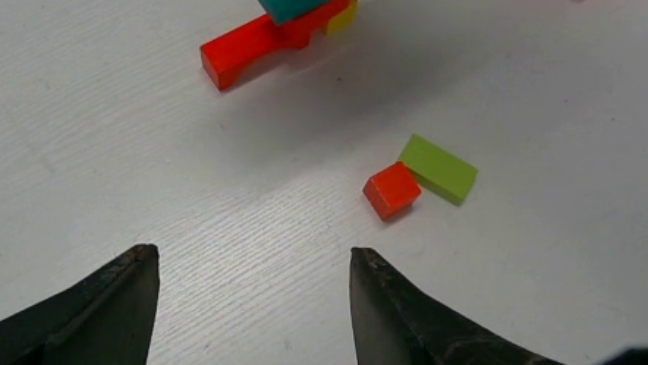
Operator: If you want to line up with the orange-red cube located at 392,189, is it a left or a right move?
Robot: To line up with the orange-red cube located at 392,189, the gripper must shift right.
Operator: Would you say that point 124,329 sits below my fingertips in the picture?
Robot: Yep.
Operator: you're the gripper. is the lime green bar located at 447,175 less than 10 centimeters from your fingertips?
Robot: nope
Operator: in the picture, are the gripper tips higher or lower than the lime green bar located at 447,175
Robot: The gripper tips are lower in the picture.
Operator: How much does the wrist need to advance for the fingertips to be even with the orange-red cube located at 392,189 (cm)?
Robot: The forward distance from the fingertips along the gripper's pointing direction to the orange-red cube located at 392,189 is 15.0 centimeters.
